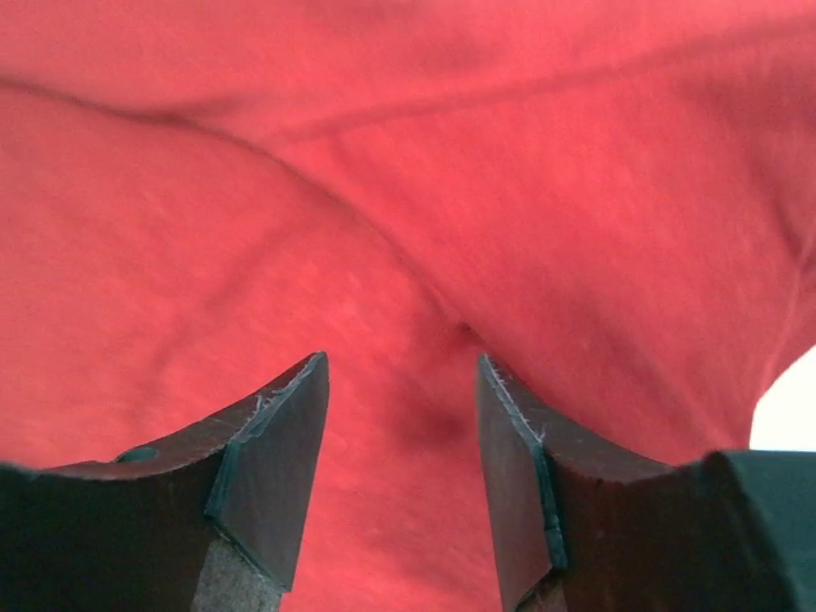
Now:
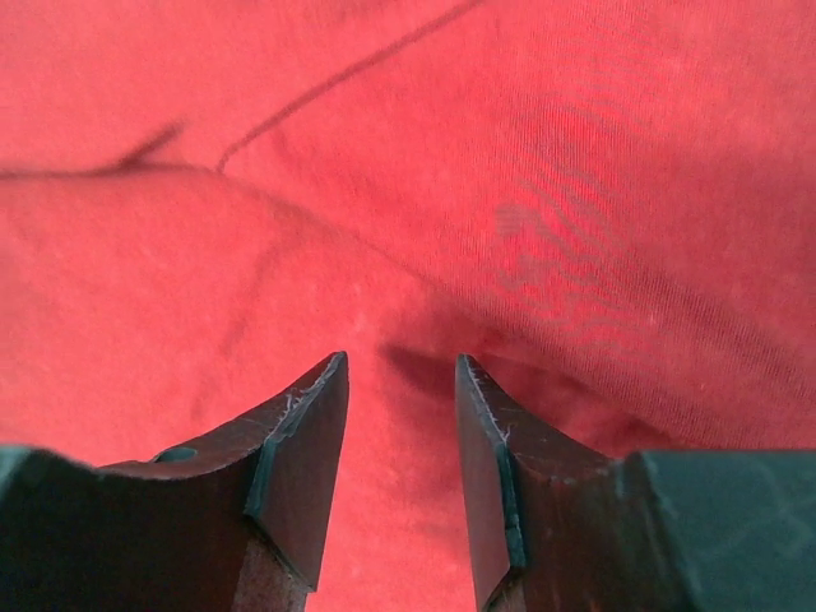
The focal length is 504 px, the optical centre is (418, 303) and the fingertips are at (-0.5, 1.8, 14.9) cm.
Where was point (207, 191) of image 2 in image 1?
[234, 160]
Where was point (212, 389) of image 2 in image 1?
[185, 341]
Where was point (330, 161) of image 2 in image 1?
[376, 169]
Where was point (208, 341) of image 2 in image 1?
[194, 294]
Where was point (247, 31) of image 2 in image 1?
[332, 51]
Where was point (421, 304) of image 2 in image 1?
[407, 302]
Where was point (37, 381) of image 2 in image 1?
out of view
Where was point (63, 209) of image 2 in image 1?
[69, 137]
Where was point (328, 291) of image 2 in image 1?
[328, 274]
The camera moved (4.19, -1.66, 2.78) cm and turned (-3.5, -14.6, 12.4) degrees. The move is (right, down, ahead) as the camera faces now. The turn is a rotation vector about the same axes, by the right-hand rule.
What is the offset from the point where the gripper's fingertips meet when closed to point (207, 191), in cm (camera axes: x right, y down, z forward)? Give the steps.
In image 1: (234, 160)
Lens distortion: small
With the camera's turn undone = (234, 160) rotated by (3.5, 14.6, -12.4) degrees = (339, 164)
Parallax in x = 339 − 207 = 132 px
Pixels from centre = 339 − 418 = -79 px
Depth = (focal length × move right − pixels from centre × move ahead) ÷ parallax = (504 × 4.19 − (-79) × 2.78) ÷ 132 = (2111.76 − (-219.62)) ÷ 132 = 2331.38 ÷ 132 = 17.7 cm
Right of the camera = (x − centre x) × depth ÷ focal length = (207 − 418) × 17.7 ÷ 504 = -7.4 cm
Down from the camera = (y − centre y) × depth ÷ focal length = (191 − 303) × 17.7 ÷ 504 = -3.9 cm
From the fingertips = (right, down, depth) − fingertips = (-7.4, -3.9, 17.7) − (-0.5, 1.8, 14.9) = (-6.9, -5.7, 2.8) cm
Between the fingers? no
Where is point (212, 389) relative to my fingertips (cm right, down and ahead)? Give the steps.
In image 1: (185, 341)
Lens distortion: small
With the camera's turn undone = (185, 341) rotated by (3.5, 14.6, -12.4) degrees = (336, 340)
Parallax in x = 336 − 212 = 124 px
Pixels from centre = 336 − 418 = -82 px
Depth = (focal length × move right − pixels from centre × move ahead) ÷ parallax = (504 × 4.19 − (-82) × 2.78) ÷ 124 = (2111.76 − (-227.96)) ÷ 124 = 2339.72 ÷ 124 = 18.9 cm
Right of the camera = (x − centre x) × depth ÷ focal length = (212 − 418) × 18.9 ÷ 504 = -7.7 cm
Down from the camera = (y − centre y) × depth ÷ focal length = (389 − 303) × 18.9 ÷ 504 = 3.2 cm
From the fingertips = (right, down, depth) − fingertips = (-7.7, 3.2, 18.9) − (-0.5, 1.8, 14.9) = (-7.2, 1.4, 4.0) cm
Between the fingers? no
